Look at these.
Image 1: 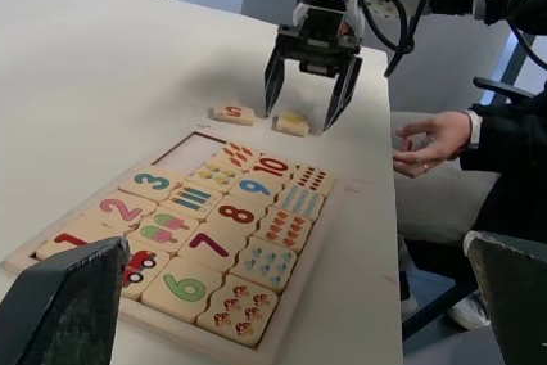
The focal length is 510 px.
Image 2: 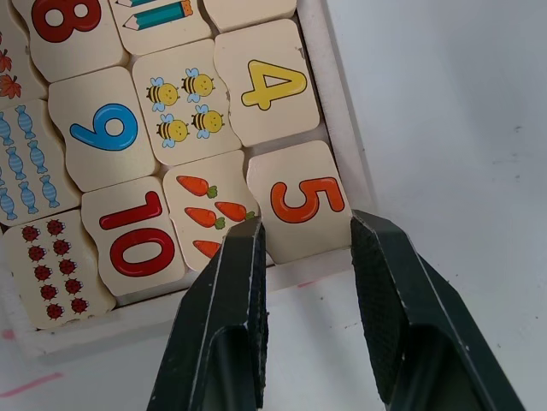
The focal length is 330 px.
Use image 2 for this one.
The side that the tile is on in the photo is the left.
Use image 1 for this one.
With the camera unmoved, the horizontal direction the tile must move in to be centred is right.
